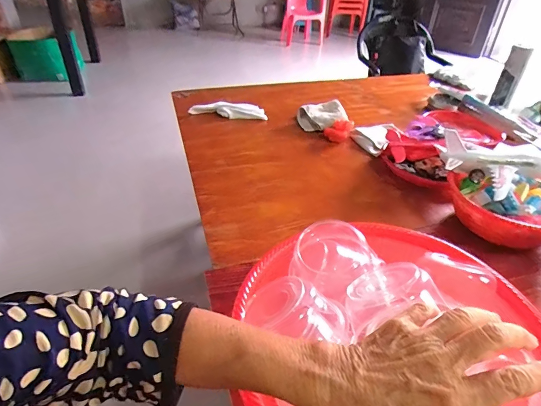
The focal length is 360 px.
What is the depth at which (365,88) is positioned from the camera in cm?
141.2

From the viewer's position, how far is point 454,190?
708mm

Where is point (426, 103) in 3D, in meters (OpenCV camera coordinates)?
(0.558, -0.355, 1.287)

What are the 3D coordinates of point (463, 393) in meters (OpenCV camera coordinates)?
(0.118, 0.116, 0.220)

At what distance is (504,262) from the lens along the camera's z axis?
647 mm

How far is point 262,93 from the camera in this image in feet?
4.311

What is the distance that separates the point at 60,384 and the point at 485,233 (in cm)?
69.6

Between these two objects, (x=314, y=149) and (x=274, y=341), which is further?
(x=314, y=149)

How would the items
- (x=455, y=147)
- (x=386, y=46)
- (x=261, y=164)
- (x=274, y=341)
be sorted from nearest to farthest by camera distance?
(x=274, y=341), (x=455, y=147), (x=261, y=164), (x=386, y=46)

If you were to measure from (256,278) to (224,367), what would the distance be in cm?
20.3

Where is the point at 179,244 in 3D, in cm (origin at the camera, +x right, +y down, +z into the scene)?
(-36.2, 16.3, 143.3)

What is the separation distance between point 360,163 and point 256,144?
294 mm

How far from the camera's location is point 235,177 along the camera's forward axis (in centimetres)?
87.4

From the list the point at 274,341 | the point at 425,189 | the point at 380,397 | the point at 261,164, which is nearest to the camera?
the point at 380,397

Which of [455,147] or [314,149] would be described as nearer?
[455,147]

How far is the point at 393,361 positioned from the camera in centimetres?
24.2

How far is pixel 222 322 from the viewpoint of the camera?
0.276 m

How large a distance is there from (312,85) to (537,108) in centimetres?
75.6

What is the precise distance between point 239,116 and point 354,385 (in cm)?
101.2

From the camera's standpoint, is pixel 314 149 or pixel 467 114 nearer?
pixel 314 149

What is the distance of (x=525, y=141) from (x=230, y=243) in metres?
0.916

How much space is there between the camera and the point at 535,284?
23.69 inches

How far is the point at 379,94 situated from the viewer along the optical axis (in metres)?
1.384
